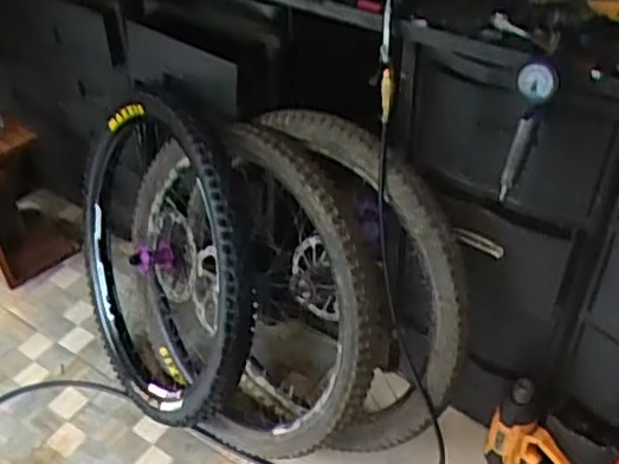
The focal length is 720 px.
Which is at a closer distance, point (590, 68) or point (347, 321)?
point (590, 68)

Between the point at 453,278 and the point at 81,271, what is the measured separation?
111.0 cm

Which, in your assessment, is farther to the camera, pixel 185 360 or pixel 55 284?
pixel 55 284

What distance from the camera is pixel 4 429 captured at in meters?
1.574

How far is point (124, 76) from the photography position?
5.185 ft

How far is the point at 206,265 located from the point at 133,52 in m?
0.479

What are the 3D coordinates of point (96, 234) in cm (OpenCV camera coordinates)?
(-51.2, 0.7, 173.1)

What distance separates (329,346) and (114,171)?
0.689 meters

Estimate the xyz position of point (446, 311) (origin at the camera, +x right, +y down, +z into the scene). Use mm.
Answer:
(226, 132, 1197)

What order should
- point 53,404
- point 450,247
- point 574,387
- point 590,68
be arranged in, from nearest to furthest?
point 590,68 < point 450,247 < point 574,387 < point 53,404

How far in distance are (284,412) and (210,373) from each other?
0.292 m

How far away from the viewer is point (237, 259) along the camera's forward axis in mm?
1234

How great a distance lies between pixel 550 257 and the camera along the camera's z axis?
114.8 cm

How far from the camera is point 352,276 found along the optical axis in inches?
46.78

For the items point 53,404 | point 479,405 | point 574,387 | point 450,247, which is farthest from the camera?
point 53,404

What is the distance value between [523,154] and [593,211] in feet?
0.507

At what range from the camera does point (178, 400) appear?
141.7cm

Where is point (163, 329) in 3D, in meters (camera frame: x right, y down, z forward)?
(-0.328, 0.220, 1.626)

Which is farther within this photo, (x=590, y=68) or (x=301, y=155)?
(x=301, y=155)

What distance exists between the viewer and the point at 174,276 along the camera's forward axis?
1.523 meters

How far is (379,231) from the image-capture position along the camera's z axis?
1480 mm

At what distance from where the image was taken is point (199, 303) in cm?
151.1

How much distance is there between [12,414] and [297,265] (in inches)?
29.02
